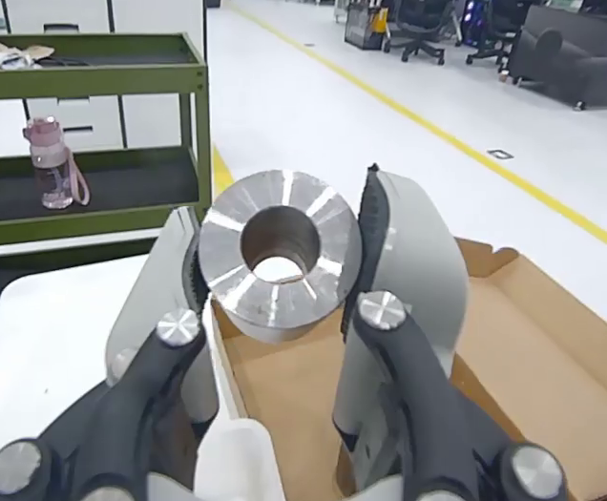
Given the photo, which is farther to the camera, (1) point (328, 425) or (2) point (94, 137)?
(2) point (94, 137)

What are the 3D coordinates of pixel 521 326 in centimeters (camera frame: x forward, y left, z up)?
(56.4, -26.7, -9.3)

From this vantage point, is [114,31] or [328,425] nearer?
[328,425]

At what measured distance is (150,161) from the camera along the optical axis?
4.147ft

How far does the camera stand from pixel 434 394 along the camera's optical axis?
7.8 cm

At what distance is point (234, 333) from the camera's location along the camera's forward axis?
543 mm

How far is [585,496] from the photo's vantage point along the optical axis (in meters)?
0.350

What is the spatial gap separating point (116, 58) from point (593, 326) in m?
1.073

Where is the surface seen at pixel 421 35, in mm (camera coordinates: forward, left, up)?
(3982, -1071, 1959)

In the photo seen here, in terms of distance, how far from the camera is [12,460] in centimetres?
7.2

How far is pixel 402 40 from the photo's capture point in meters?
4.117

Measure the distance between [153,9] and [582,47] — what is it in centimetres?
293.9

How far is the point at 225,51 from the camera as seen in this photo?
376.9 cm

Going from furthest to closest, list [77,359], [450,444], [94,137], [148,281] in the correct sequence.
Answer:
[94,137] → [77,359] → [148,281] → [450,444]

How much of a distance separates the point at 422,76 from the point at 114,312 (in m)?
3.499

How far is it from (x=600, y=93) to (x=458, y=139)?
4.634 feet

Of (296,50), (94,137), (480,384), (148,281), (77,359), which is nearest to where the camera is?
(148,281)

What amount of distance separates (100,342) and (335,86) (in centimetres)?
299.3

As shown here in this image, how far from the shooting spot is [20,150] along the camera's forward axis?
7.027 ft

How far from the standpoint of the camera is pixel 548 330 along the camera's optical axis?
1.907ft

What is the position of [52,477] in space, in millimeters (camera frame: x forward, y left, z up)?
(71, 39, -35)

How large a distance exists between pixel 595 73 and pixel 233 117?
2474mm

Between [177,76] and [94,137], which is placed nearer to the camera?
[177,76]
